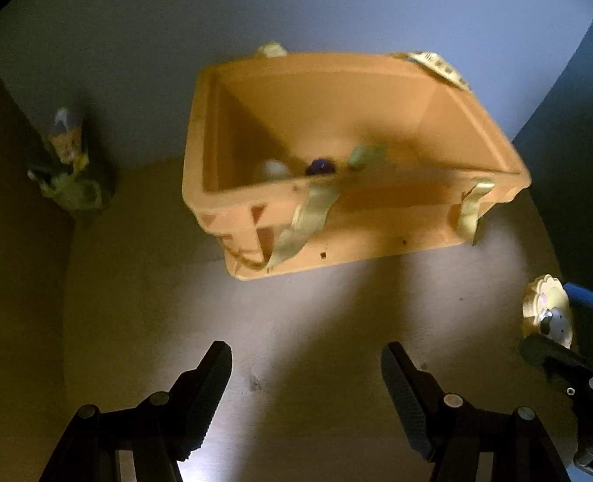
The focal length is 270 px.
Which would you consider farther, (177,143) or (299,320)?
(177,143)

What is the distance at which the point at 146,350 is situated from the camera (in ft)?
0.797

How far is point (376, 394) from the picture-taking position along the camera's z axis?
0.230 m

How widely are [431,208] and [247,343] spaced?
219 millimetres

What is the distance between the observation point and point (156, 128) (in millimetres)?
300

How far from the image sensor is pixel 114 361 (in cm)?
23.4

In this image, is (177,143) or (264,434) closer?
(264,434)

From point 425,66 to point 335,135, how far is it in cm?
15.0

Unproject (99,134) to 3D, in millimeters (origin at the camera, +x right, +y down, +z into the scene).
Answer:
(-263, -153, 271)

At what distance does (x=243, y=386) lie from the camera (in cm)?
23.3

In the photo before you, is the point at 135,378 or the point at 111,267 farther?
the point at 111,267

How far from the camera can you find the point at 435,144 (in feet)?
0.986

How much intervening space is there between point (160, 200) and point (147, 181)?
0.049 m

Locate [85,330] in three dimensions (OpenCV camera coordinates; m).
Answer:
(-0.264, 0.101, 0.247)

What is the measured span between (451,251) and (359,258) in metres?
0.128

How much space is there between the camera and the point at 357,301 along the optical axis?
0.270 metres

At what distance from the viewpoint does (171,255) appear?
11.41 inches

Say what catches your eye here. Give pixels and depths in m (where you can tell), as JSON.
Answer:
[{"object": "round tabletop", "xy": [314, 322], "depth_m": 0.261}, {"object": "blue wall", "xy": [130, 37]}]
